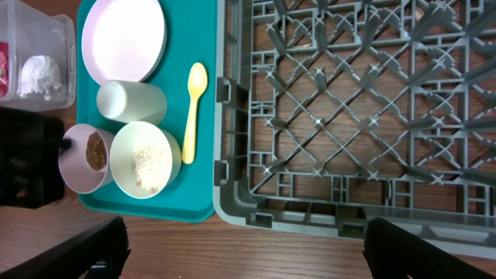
Judging by the image, how wide do you think the cup at (132, 101) is? Roughly is fine.
Answer:
58 millimeters.
How far apart, point to point, are the cup at (132, 101) and the grey dish rack at (450, 127)? Roughly is fine.
Answer:
408 millimeters.
Between the grey dish rack at (450, 127) and the yellow spoon at (198, 80), which is further from where the shot was taken?
Answer:
The yellow spoon.
